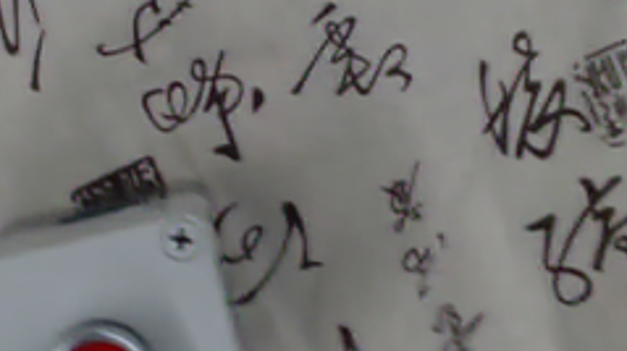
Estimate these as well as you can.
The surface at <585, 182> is 0 cm above the table.
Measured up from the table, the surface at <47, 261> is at 8 cm.
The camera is 40 cm above the table.
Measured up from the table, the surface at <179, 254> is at 8 cm.
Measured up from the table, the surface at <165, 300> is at 8 cm.
